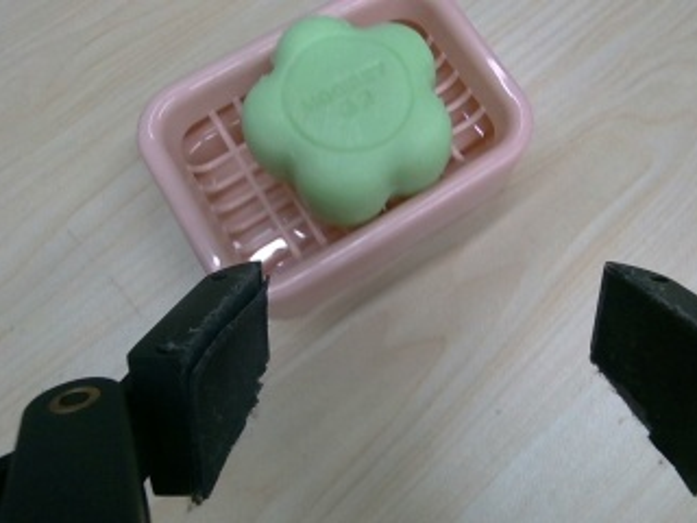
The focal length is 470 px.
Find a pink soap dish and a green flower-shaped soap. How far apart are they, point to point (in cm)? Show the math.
Pink soap dish: pixel (495, 136), depth ≈ 17.0 cm
Green flower-shaped soap: pixel (349, 114), depth ≈ 13.7 cm
Gap across the image ≈ 5.0 cm
Depth gap = 17.0 − 13.7 = 3.3 cm
Distance = √(gap across the image² + depth gap²) = √(5.0² + 3.3²) = 6.0 cm
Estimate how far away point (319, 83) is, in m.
0.14
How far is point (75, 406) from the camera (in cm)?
6.3
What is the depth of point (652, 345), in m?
0.08
